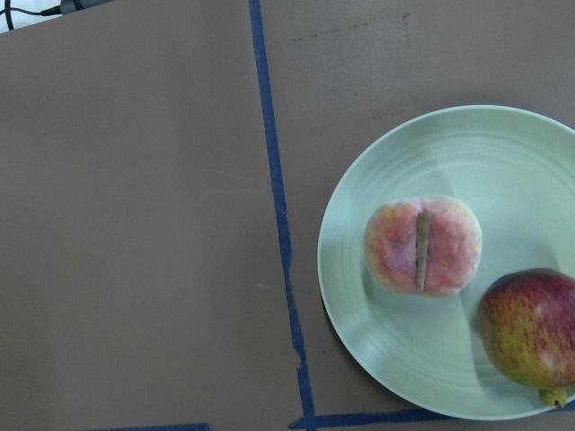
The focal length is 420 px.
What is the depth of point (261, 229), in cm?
36.3
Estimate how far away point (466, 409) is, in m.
0.300
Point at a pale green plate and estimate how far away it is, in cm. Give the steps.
Position in the image: (501, 159)
Edge pixels: (446, 109), (446, 413)
Size in pixels = 413 - 109 = 304 px
Real size ≈ 22.2 cm
Distance = focal length · real size / size in pixels = 420 · 22.2 / 304 = 30.7 cm
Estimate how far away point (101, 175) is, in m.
0.395
